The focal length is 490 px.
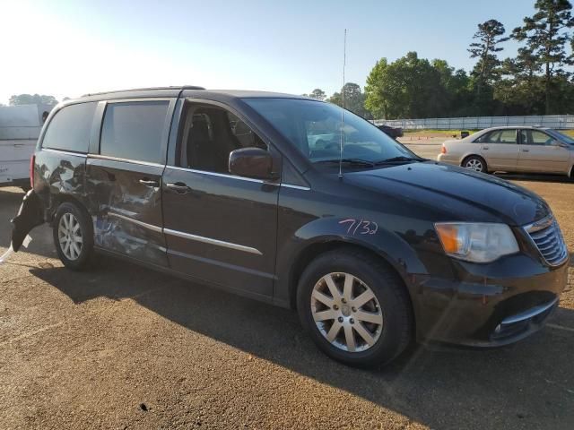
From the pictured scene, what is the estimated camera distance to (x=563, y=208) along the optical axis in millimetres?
8094

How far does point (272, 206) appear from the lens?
338 cm

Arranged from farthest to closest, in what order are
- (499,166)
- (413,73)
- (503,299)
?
(413,73) → (499,166) → (503,299)

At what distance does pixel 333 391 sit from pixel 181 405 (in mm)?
893

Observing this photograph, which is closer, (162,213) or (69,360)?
(69,360)

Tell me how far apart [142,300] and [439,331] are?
2.69m

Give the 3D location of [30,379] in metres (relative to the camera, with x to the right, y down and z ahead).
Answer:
(-1.64, 1.05, 3.12)

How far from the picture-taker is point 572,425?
2578 millimetres

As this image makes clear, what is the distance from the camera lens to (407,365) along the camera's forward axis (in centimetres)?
322

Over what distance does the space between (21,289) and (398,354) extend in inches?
144

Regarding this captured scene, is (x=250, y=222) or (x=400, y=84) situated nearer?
(x=250, y=222)

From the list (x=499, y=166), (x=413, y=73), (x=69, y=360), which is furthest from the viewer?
(x=413, y=73)

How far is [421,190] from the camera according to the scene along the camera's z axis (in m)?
3.10

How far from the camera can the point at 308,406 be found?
110 inches

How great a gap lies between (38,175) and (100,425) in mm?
3665

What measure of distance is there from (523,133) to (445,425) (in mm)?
11536

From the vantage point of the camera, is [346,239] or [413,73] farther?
[413,73]

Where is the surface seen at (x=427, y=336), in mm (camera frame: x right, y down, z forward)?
(834, 722, 2902)

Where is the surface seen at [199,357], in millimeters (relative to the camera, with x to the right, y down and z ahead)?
(-599, 980, 3344)

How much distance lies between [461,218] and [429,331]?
0.69m

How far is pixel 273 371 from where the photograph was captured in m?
3.18

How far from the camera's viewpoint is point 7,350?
350cm

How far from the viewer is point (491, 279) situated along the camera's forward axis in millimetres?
2740
